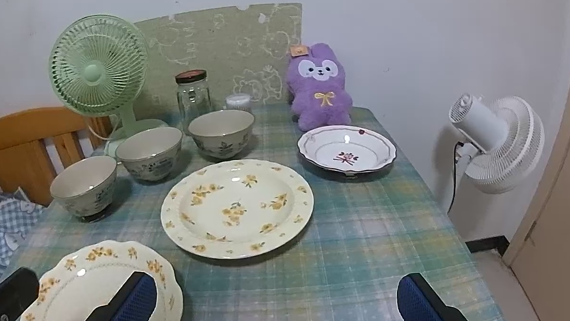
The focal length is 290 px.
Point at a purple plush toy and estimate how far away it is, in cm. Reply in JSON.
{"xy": [316, 75], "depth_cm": 60.7}
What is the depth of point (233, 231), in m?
0.380
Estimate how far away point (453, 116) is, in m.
0.640
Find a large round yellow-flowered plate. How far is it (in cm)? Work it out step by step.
Pixel: (237, 207)
Endpoints: (160, 216), (313, 202)
Size in the image = √((313 − 160)² + (216 − 202)²) = 154 px
Physical size ≈ 20.4 cm
Depth = focal length × physical size ÷ size in the image = 290 × 20.4 ÷ 154 = 38.4 cm
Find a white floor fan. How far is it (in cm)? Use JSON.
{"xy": [503, 132], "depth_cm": 57.3}
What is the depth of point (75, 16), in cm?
55.3
